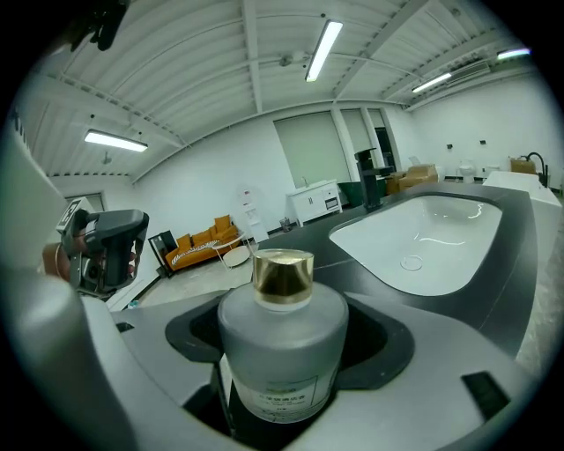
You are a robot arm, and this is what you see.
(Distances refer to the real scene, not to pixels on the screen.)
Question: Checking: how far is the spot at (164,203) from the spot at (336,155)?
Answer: approx 4.60 m

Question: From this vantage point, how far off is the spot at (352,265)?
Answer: Close to 0.20 m.

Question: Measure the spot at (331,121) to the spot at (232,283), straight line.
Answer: That's roughly 4.21 m.

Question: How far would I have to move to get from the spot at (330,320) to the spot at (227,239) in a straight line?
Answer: They're about 2.81 m apart.

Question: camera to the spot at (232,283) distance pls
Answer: Looks like 1.73 m.

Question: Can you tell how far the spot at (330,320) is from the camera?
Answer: That's 0.09 m.

